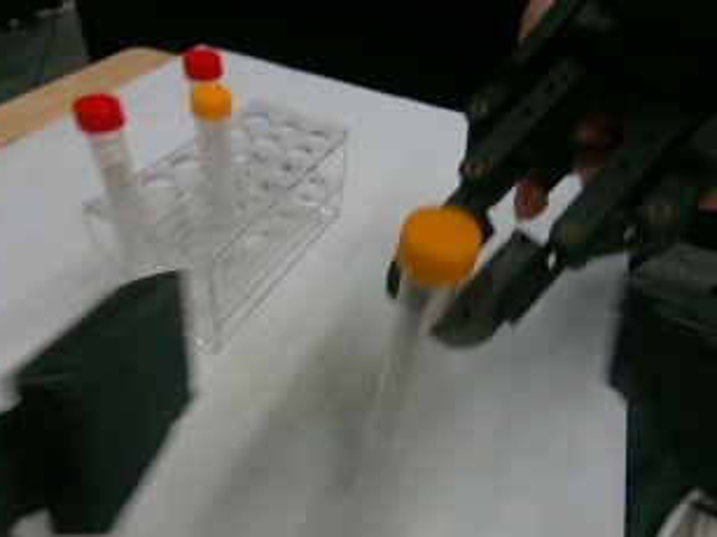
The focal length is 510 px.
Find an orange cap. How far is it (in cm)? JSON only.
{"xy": [440, 241], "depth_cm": 13.0}
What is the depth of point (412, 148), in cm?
47.6
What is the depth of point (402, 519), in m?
0.233
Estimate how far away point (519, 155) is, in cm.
17.1
